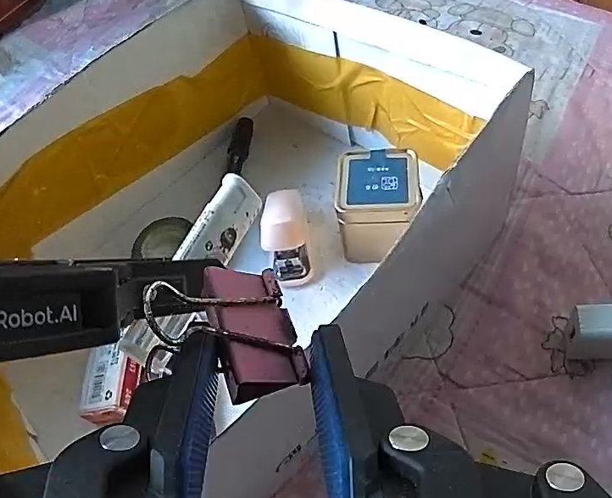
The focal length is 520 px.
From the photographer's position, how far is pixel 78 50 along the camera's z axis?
55.5 centimetres

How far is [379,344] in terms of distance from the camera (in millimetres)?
220

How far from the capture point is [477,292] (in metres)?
0.299

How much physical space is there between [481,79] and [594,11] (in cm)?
31.6

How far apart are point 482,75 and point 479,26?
24.5 centimetres

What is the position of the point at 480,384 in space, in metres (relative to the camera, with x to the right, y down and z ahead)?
(0.095, 0.075, 0.267)

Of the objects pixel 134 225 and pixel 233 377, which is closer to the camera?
pixel 233 377

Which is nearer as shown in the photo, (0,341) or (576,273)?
(0,341)

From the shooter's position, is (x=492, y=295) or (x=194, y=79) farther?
(x=194, y=79)

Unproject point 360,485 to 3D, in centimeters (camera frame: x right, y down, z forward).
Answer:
(0.9, 3.7, 7.6)

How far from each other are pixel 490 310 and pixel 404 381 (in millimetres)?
66

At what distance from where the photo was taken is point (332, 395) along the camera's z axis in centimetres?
9.8

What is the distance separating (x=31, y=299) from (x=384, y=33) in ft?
0.803

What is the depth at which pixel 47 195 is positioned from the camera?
12.19 inches

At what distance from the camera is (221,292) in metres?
0.129

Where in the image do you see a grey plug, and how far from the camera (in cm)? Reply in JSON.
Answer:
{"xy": [610, 329], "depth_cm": 24.1}

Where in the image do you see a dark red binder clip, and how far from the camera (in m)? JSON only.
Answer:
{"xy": [254, 333], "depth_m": 0.122}

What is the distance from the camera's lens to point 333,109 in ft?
1.196

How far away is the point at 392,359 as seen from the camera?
10.20 inches
